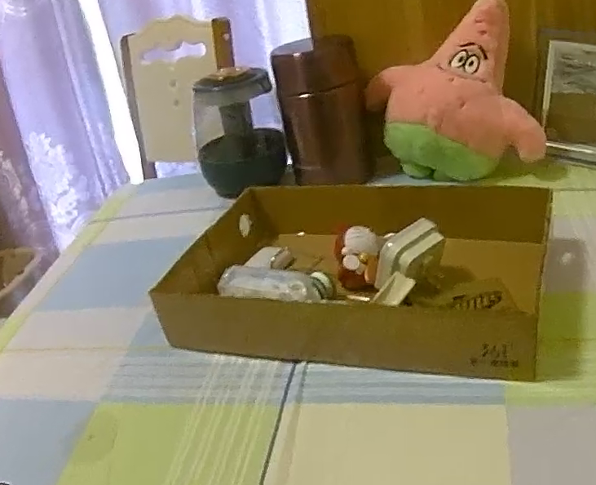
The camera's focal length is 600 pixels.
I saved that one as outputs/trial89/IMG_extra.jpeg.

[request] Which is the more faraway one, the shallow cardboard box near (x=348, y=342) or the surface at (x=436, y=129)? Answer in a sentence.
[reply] The surface at (x=436, y=129), it's more distant.
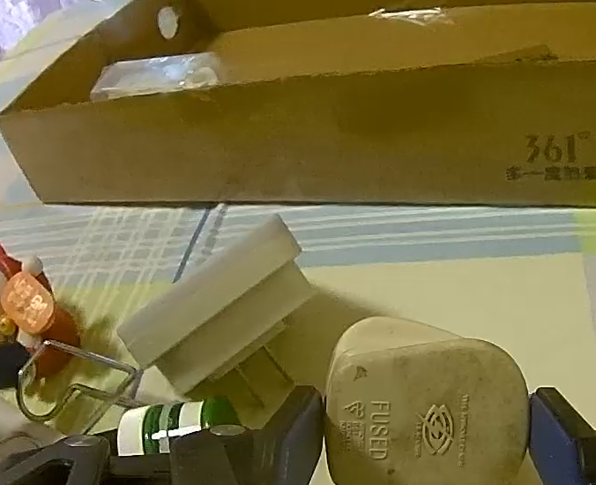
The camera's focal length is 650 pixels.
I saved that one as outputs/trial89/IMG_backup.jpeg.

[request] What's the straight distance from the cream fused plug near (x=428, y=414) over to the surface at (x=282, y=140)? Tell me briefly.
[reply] Around 17.0 cm, point to point.
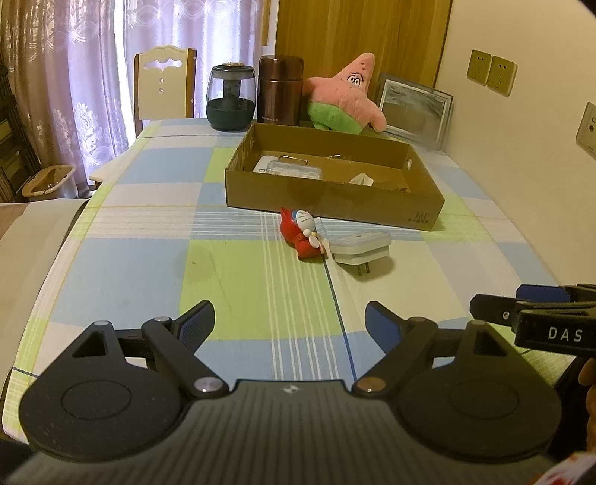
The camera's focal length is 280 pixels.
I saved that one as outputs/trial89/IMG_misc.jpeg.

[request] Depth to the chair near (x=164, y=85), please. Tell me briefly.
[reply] Depth: 109.4 cm.
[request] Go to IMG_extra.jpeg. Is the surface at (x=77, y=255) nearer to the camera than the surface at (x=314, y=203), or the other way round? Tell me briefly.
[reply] Should be the surface at (x=314, y=203).
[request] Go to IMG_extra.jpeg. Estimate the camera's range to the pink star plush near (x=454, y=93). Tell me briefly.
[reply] Roughly 68.9 cm from the viewpoint.
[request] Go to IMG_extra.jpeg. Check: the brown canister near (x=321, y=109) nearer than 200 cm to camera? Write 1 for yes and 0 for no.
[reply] 1
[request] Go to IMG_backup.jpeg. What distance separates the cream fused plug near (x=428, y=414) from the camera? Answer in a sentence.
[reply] It's 12.9 cm away.
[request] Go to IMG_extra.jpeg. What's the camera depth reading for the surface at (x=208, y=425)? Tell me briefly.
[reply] Around 46.4 cm.
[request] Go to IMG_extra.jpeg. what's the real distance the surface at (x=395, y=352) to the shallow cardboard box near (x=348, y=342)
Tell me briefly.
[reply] Roughly 3.8 cm.
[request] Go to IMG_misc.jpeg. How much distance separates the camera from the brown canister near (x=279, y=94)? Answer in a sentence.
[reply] The camera is 59.8 cm from the brown canister near (x=279, y=94).
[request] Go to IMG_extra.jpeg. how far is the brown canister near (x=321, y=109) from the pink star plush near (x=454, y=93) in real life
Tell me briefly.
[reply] Approximately 16.4 cm.
